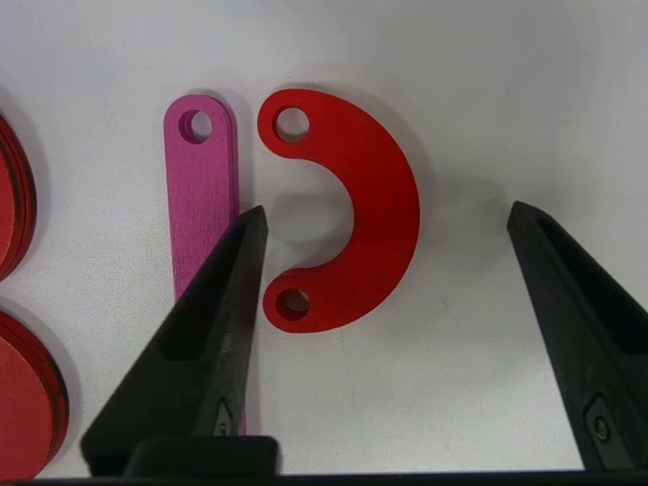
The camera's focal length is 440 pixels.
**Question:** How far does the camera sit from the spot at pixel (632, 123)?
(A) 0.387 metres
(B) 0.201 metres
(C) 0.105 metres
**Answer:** (C)

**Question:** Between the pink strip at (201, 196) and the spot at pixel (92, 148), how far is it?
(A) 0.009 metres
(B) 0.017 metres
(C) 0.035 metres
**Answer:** (C)

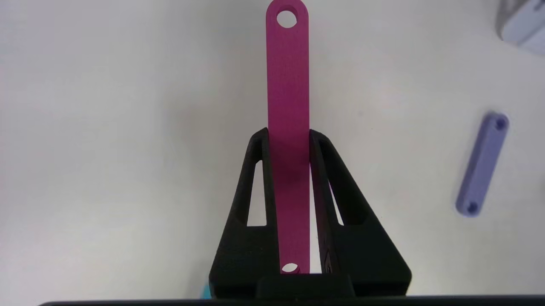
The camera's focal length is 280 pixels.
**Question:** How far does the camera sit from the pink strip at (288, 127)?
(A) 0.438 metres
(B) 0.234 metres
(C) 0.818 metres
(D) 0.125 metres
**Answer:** (D)

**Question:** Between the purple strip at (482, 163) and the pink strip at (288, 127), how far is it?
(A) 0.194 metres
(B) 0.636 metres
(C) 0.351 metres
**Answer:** (A)

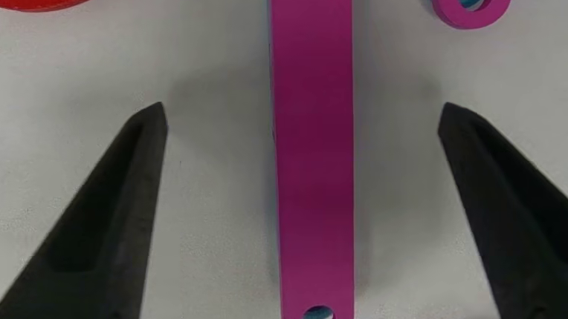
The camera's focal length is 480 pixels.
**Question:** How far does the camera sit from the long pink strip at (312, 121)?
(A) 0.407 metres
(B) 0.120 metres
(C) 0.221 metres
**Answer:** (B)

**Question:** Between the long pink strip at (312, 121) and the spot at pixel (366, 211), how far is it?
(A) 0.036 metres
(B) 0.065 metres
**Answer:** (A)

